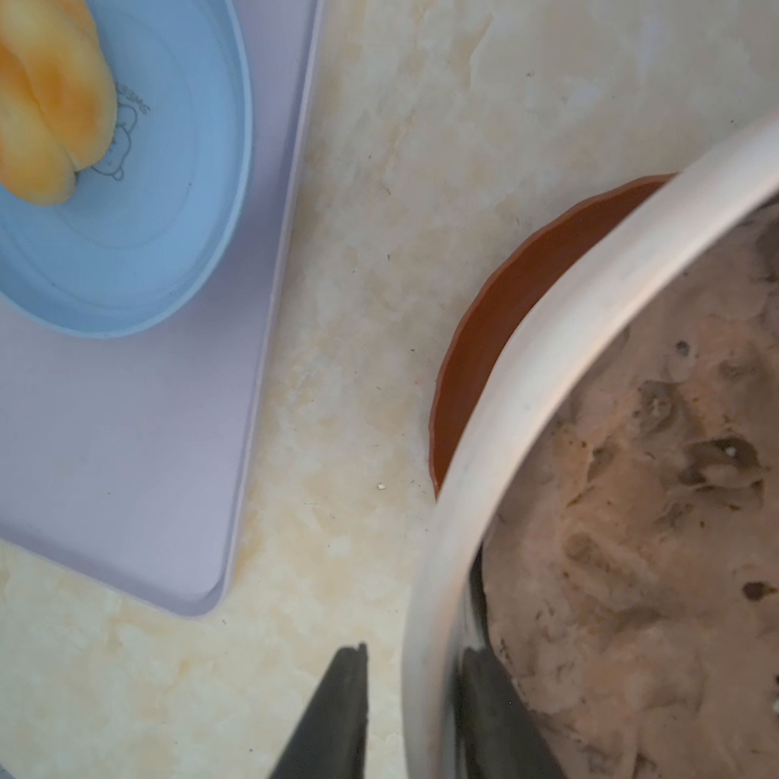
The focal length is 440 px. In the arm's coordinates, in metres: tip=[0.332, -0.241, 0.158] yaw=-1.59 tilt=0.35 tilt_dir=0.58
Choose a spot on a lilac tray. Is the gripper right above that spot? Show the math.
Lilac tray: at (75, 445)
Spot straight below the gripper: (449, 457)
Offset right in the picture ≈ -0.233 m
Offset up in the picture ≈ -0.002 m
Picture right, in the arm's axes = (cos(yaw), sin(yaw)) = (cos(-1.59), sin(-1.59)) = (-0.019, -1.000)
Picture up, in the arm's axes = (-sin(yaw), cos(yaw)) = (1.000, -0.019)
Move = offset right × picture right + offset up × picture up = -0.233 × (-0.019, -1.000) + (-0.002) × (1.000, -0.019) = (0.002, 0.233) m
New position = tip + move = (0.332, -0.241) + (0.002, 0.233) = (0.334, -0.008) m
Length of the move = √(0.002² + 0.233²) = 0.233 m
Lined up (within 0.02 m)? 0.233 ≥ 0.02, so no
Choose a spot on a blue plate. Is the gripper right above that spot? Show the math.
Blue plate: at (97, 263)
Spot straight below the gripper: (449, 457)
Offset right in the picture ≈ -0.191 m
Offset up in the picture ≈ 0.097 m
Picture right, in the arm's axes = (cos(yaw), sin(yaw)) = (cos(-1.59), sin(-1.59)) = (-0.019, -1.000)
Picture up, in the arm's axes = (-sin(yaw), cos(yaw)) = (1.000, -0.019)
Move = offset right × picture right + offset up × picture up = -0.191 × (-0.019, -1.000) + 0.097 × (1.000, -0.019) = (0.101, 0.189) m
New position = tip + move = (0.332, -0.241) + (0.101, 0.189) = (0.433, -0.052) m
Length of the move = √(0.101² + 0.189²) = 0.214 m
Lined up (within 0.02 m)? 0.214 ≥ 0.02, so no
